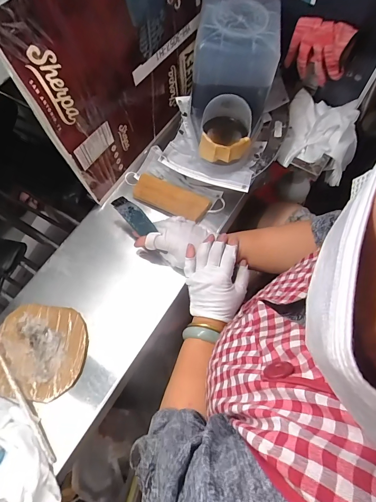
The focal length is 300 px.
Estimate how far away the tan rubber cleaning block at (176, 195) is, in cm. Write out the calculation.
Edge pixels: (134, 185), (206, 213)
True size ≈ 14.8 cm
Size in the image = √((206 − 134)² + (213 − 185)²) = 77 px
Distance from the camera = focal length × true size ÷ size in the image = 300 × 14.8 ÷ 77 = 57.7 cm
